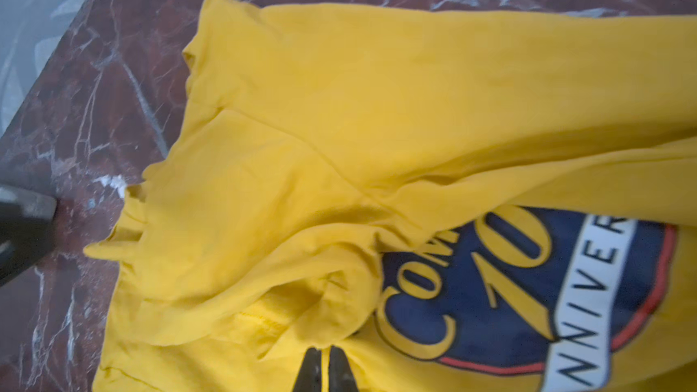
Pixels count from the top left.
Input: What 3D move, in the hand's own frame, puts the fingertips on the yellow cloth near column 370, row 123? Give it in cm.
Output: right by 3.2, up by 5.3, forward by 10.6
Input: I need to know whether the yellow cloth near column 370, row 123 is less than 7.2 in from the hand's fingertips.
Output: Yes
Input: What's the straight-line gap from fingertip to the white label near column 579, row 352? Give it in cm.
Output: 11.5
